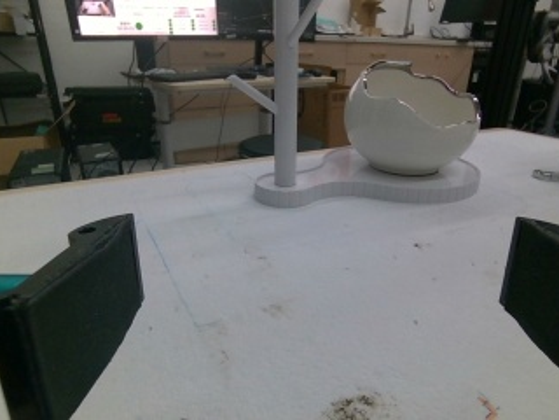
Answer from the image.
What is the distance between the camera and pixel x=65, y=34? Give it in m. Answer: Its depth is about 2.526 m.
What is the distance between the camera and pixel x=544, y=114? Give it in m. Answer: Its depth is about 3.234 m.
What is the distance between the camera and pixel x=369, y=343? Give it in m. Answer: Its depth is about 0.187 m.
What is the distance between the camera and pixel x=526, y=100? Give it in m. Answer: Its depth is about 3.269 m.
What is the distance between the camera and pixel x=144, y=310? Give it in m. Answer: Its depth is about 0.209 m.
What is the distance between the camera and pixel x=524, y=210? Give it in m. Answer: Its depth is about 0.342 m.
